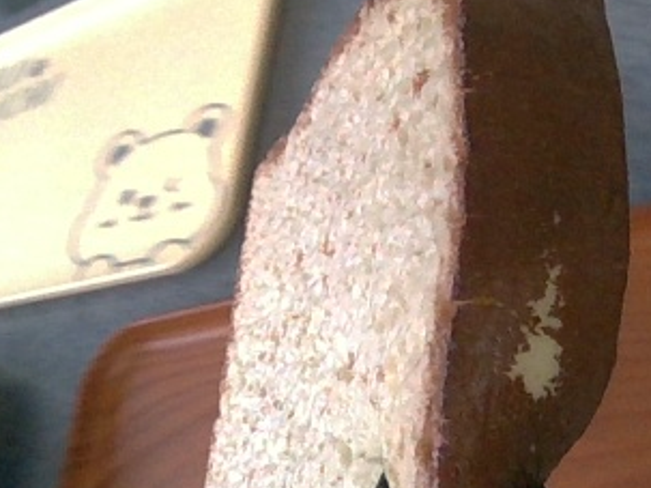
* **deeper object, the spot at (589, 56) vs the spot at (46, 104):** The spot at (46, 104)
* **nearest to cam (the spot at (604, 115)|the spot at (306, 115)):** The spot at (604, 115)
* **closer to viewer the spot at (480, 357) vs the spot at (282, 256):** The spot at (480, 357)
* **measured depth of the spot at (546, 355):** 80 mm
